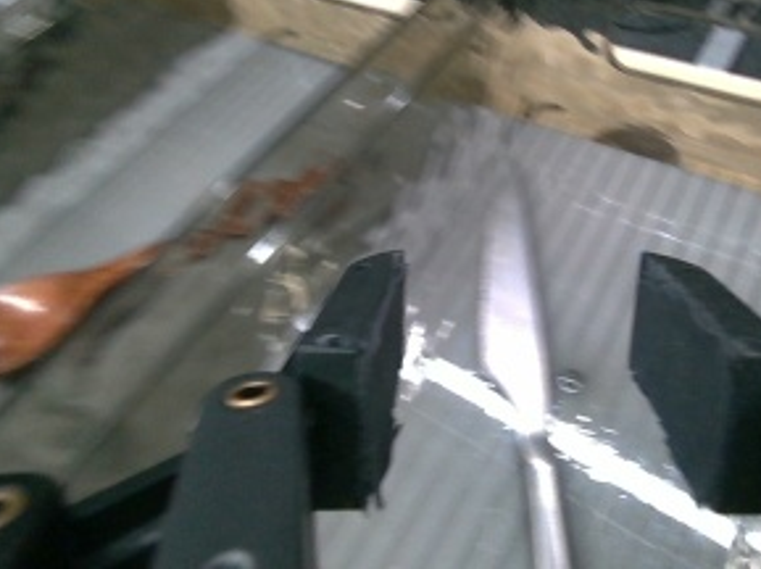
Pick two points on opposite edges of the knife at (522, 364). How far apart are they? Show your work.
Real size ~ 2.1 cm
Edge pixels: (487, 368), (547, 362)
Apparent size = sqrt((547 - 487)**2 + (368 - 362)**2) = 60 px
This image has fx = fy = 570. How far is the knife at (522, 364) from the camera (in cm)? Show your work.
Depth = focal length * real size / apparent size = 570 * 2.1 / 60 = 19.9 cm
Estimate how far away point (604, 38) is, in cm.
23.8
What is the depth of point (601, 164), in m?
0.258
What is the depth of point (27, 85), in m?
0.279
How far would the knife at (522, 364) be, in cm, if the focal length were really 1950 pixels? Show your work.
Depth = focal length * real size / apparent size = 1950 * 2.1 / 60 = 68.2 cm
